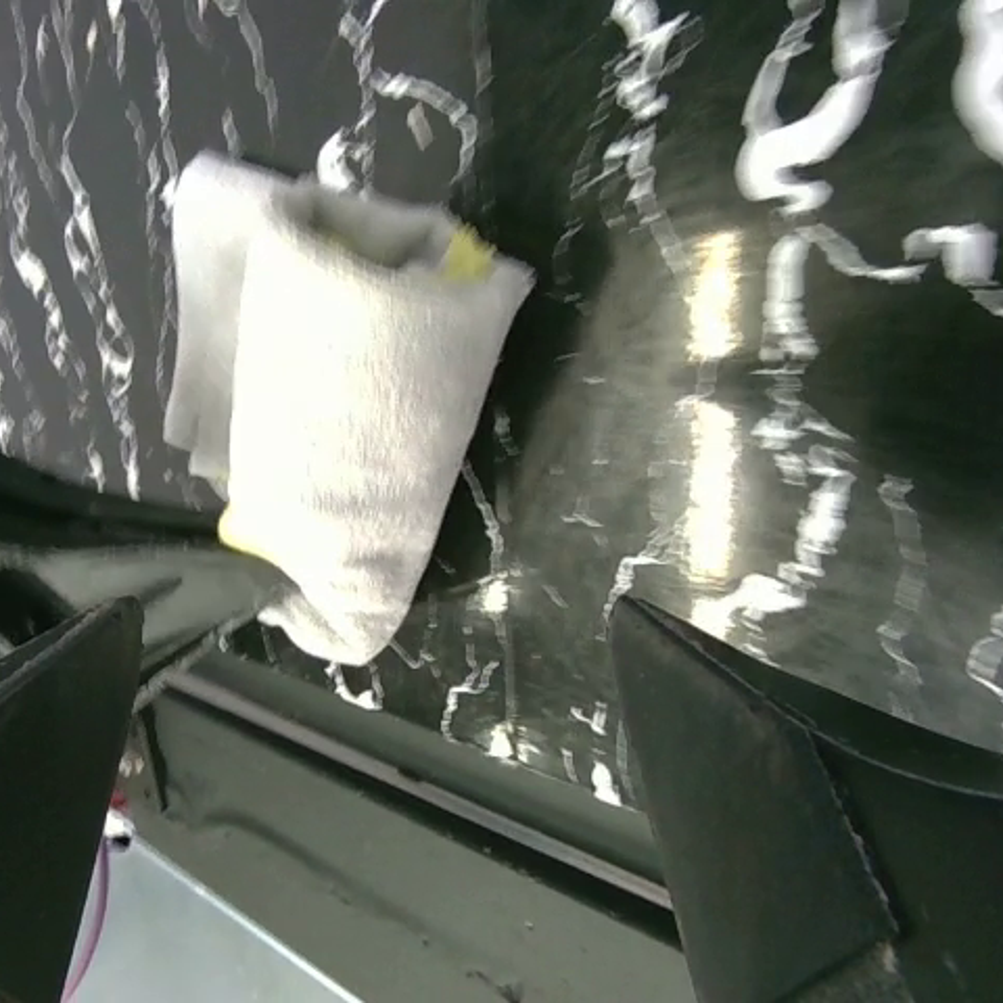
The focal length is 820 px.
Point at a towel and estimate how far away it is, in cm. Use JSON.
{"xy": [370, 312], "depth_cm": 19.2}
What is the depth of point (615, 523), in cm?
22.2
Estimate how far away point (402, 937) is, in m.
0.341
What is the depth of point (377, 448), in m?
0.212
